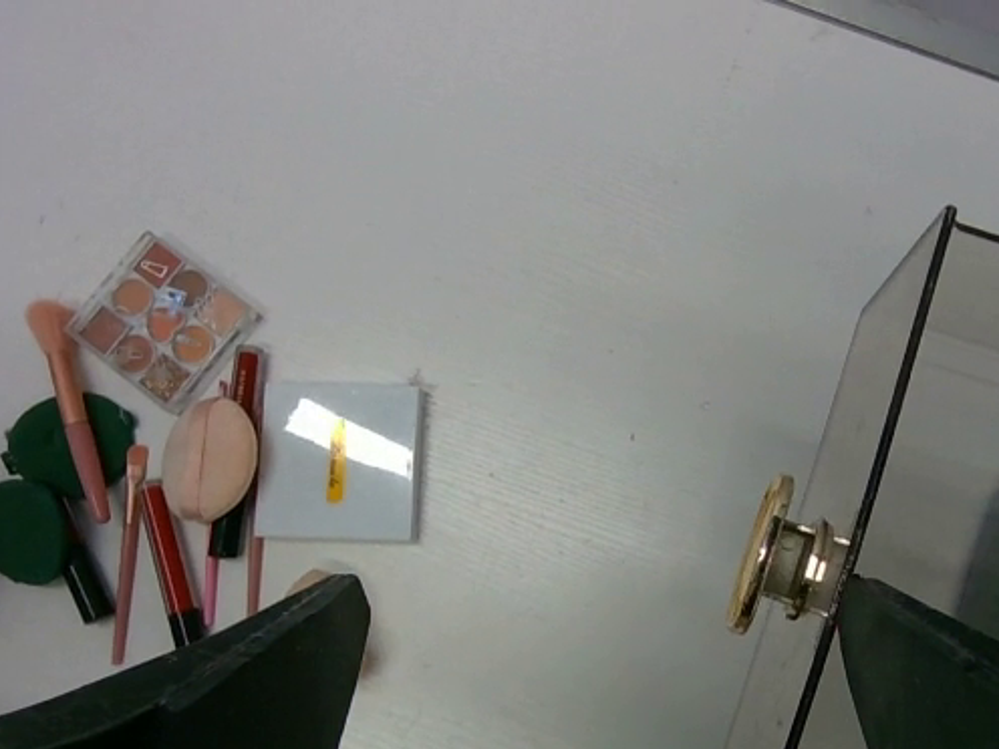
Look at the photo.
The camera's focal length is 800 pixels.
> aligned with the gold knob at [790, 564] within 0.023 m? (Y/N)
N
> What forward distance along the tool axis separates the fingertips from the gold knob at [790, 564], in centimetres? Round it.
2 cm
